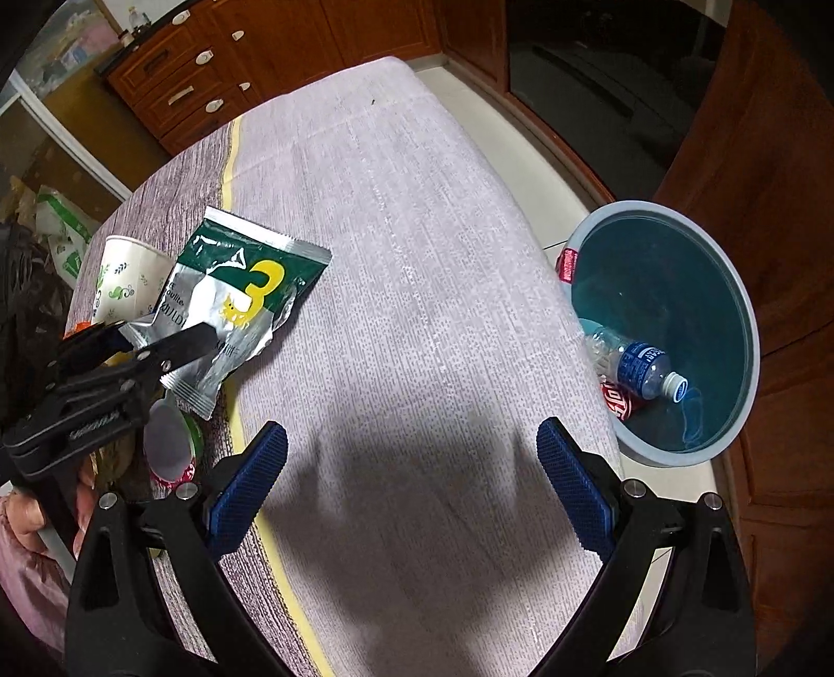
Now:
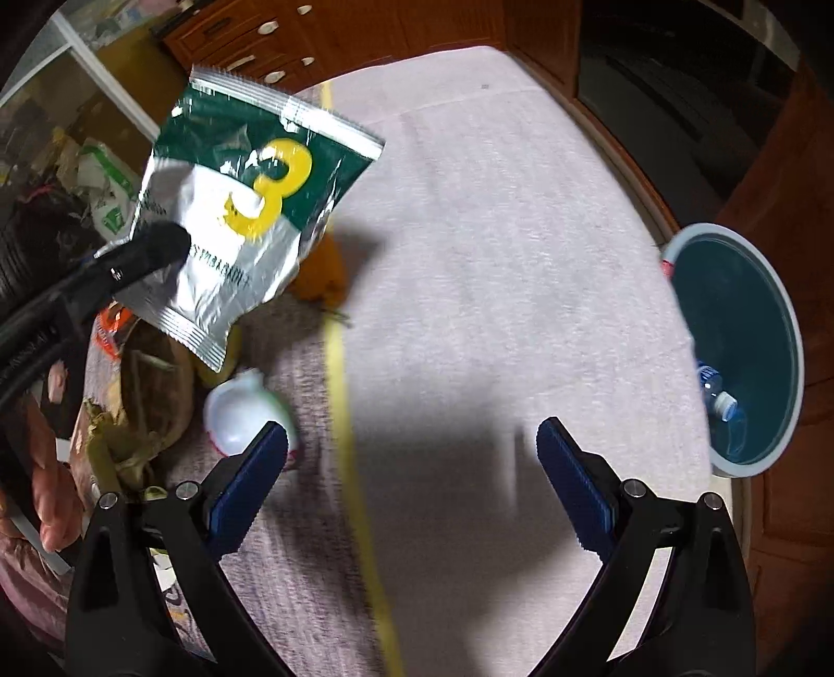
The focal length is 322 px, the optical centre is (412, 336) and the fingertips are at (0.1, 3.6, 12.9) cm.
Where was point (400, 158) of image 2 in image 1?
[287, 191]
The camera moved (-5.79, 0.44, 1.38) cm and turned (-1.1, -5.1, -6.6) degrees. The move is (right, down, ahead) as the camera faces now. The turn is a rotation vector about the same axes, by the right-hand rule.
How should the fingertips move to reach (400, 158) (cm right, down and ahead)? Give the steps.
Match in image 1: (287, 191)
Lens distortion: too large to triangulate
Estimated depth ≈ 21.7 cm
Right of the camera ≈ -0.9 cm
Down from the camera ≈ -13.6 cm
Offset = (right, down, depth) - fingertips = (-0.9, -13.6, 21.7) - (0.1, 3.6, 12.9) = (-1.0, -17.2, 8.8) cm
Would closing now pinch that exact spot? no
